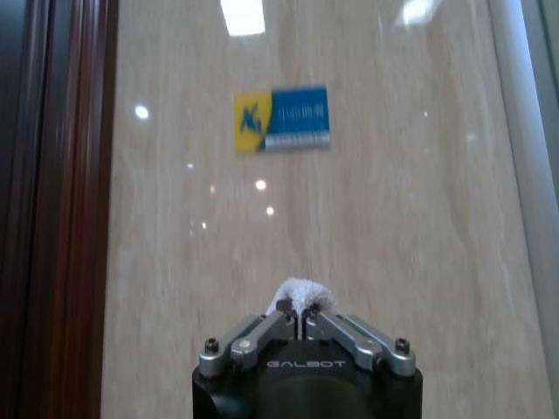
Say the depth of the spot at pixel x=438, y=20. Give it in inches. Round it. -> It's roughly 14 in from the lens.
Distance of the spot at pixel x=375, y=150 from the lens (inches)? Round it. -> About 13 in.
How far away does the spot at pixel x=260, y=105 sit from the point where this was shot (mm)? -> Somewhere near 350 mm.
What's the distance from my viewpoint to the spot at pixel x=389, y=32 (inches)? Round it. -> About 14 in from the camera.
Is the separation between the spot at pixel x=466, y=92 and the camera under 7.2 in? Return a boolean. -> false
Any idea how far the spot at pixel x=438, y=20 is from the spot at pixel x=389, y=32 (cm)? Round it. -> That's roughly 7 cm.
